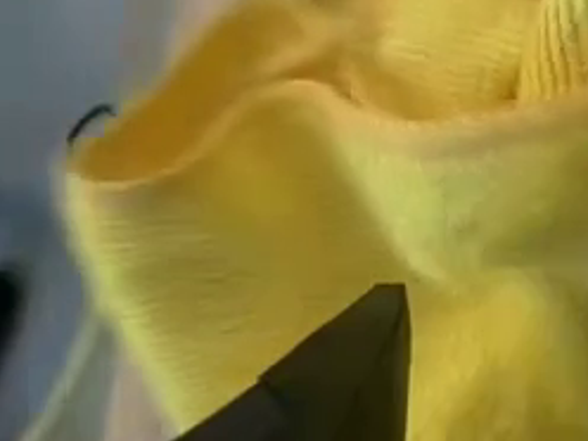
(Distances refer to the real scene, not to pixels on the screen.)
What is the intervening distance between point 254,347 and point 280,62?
0.05 meters

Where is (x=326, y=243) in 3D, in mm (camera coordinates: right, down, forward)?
(6, 4, 129)

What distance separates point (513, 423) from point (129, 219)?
6.9cm

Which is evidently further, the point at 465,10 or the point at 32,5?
the point at 32,5

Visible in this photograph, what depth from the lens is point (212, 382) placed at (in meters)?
0.14

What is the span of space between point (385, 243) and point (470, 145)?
0.093ft

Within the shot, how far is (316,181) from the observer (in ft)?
0.41

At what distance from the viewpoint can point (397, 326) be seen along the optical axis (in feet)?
0.30

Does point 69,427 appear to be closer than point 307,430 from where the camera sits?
No

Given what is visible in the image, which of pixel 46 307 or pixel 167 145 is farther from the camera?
pixel 46 307

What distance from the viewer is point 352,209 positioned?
0.13 meters

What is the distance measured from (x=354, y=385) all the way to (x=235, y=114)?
2.62 inches

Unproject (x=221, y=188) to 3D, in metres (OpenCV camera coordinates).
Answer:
(-0.011, -0.005, 0.129)

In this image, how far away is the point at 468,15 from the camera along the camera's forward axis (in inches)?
4.85

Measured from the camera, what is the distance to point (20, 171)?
0.22 metres

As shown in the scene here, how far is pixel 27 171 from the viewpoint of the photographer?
8.76 inches

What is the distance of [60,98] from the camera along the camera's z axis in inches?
8.56

